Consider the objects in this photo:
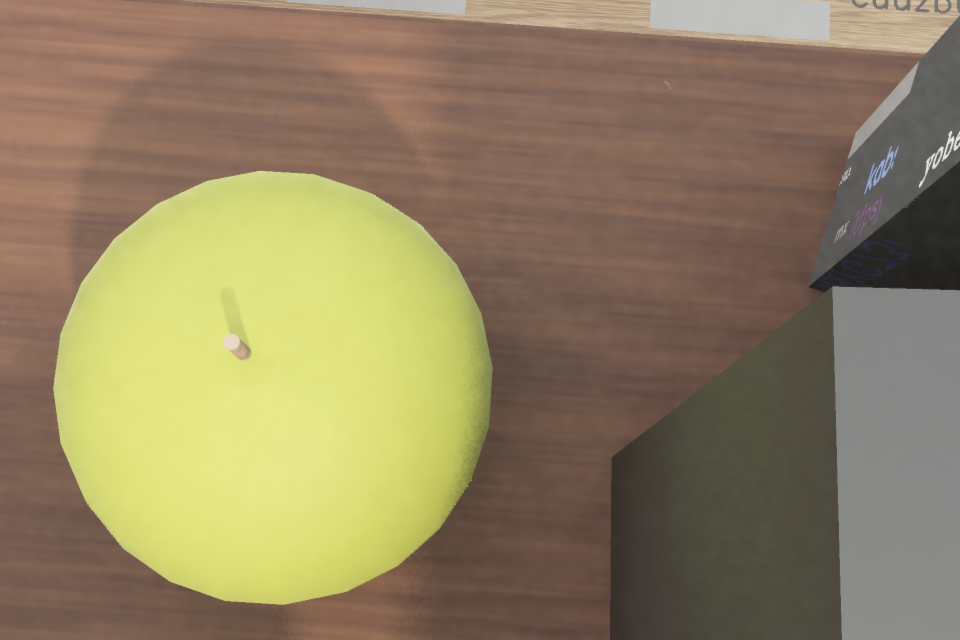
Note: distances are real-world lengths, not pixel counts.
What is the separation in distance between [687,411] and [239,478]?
74mm

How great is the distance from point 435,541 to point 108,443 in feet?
0.283

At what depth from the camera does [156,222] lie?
21.5 centimetres

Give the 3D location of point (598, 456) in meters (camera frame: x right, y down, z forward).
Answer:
(0.026, 0.030, 0.270)

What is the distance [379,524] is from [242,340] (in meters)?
0.039

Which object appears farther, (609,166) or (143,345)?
(609,166)

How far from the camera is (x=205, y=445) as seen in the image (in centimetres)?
19.8

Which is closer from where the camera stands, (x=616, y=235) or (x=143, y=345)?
(x=143, y=345)

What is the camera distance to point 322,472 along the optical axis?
0.656 ft

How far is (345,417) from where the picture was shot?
20.0cm

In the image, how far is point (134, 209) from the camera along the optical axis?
0.281 meters

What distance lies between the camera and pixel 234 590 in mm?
214

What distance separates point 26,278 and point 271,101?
69 millimetres

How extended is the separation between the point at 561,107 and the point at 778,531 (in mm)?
181

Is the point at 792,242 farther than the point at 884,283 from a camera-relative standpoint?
Yes

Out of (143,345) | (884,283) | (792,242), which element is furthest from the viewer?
(792,242)

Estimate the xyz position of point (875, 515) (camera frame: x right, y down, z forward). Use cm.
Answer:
(3.2, 1.6, 10.0)

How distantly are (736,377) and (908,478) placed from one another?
4.2 cm

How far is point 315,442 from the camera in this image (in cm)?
19.9

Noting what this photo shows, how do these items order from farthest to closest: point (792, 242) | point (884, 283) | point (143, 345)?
1. point (792, 242)
2. point (884, 283)
3. point (143, 345)

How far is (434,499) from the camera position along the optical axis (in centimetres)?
21.6

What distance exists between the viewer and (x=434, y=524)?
0.222 metres

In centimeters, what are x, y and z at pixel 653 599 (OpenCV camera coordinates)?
(2.8, 4.6, 20.1)
